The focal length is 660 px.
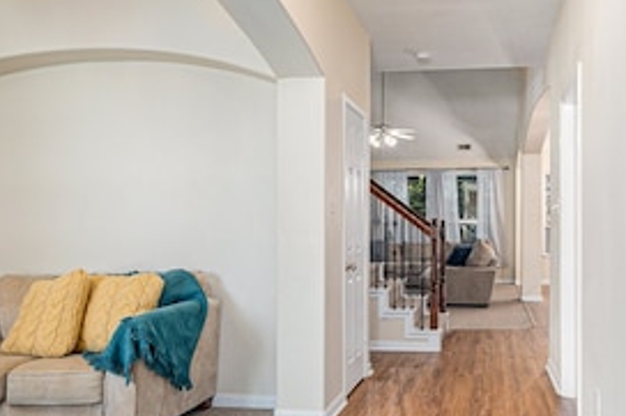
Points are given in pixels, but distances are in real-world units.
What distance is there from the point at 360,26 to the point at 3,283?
302cm

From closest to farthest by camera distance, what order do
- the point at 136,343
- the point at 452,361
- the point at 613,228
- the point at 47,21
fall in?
1. the point at 613,228
2. the point at 136,343
3. the point at 47,21
4. the point at 452,361

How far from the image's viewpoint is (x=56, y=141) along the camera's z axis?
5.15m

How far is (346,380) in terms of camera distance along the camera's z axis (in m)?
4.68

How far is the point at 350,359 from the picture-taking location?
4830mm

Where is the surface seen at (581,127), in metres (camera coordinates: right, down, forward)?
(1.43, -0.43, 3.30)

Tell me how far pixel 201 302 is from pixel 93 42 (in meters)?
1.86

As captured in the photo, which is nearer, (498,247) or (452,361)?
(452,361)

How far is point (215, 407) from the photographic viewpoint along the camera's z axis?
4713 mm

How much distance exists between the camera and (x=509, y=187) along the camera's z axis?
38.8 ft

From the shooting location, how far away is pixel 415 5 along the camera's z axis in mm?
4542

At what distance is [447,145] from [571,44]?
7603 millimetres

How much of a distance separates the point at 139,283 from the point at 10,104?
1923mm

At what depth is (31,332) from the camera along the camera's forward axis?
422 centimetres

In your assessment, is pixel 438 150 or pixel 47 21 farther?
pixel 438 150

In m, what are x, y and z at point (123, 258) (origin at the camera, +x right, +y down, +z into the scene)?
(-1.31, 0.36, 4.99)

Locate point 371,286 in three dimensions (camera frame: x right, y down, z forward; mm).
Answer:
(637, 800, 6679)

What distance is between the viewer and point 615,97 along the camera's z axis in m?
2.43

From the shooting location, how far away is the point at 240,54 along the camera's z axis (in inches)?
173

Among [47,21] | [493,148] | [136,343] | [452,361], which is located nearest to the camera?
[136,343]

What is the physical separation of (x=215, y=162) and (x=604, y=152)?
9.51ft

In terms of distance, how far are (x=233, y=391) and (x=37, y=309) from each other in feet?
4.49

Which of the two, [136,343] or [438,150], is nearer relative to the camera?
[136,343]
